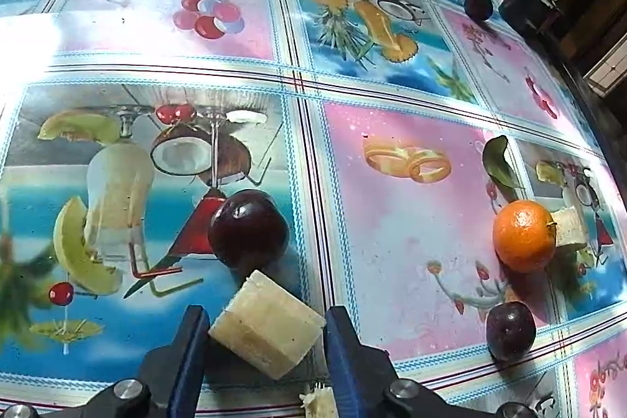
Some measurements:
If rows were numbered upward starting from the bottom edge, which of the dark plum or the pale sugarcane chunk would be in a higher-numbered row?
1) the dark plum
2) the pale sugarcane chunk
Answer: 1)
For the part of the dark box seen at x=530, y=2 to be deleted by the crop, which half of the frame should be trimmed off, left or right?
1) left
2) right
Answer: 2)
